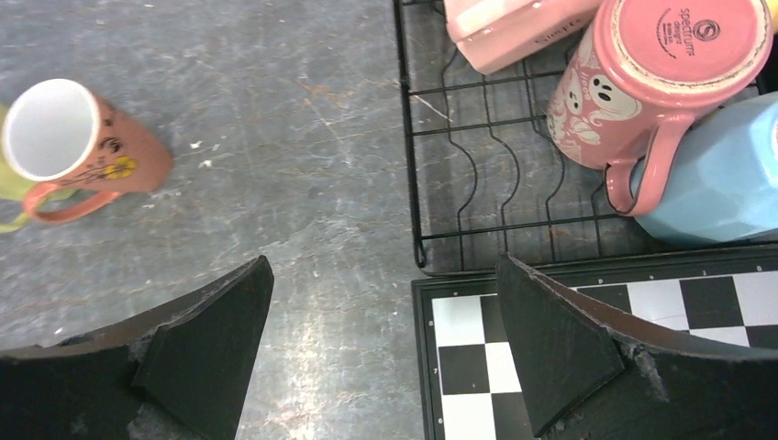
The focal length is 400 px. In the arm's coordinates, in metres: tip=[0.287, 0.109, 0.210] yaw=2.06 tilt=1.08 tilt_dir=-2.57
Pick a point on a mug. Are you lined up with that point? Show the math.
Mug: pixel (668, 57)
Where the gripper would land if lowered straight down: (416, 280)
Gap right in the image ≈ 0.142 m
Gap up in the image ≈ 0.111 m
Image right, in the arm's axes = (cos(yaw), sin(yaw)) = (cos(2.06), sin(2.06)) = (-0.470, 0.883)
Image up, in the arm's axes = (-sin(yaw), cos(yaw)) = (-0.883, -0.470)
Move = gap right × image right + gap up × image up = 0.142 × (-0.470, 0.883) + 0.111 × (-0.883, -0.470) = (-0.165, 0.073) m
Target = tip + move = (0.287, 0.109) + (-0.165, 0.073) = (0.122, 0.182) m
Distance to move = √((-0.165)² + 0.073²) = 0.180 m
Lined up (within 0.02 m)? 0.180 ≥ 0.02, so no
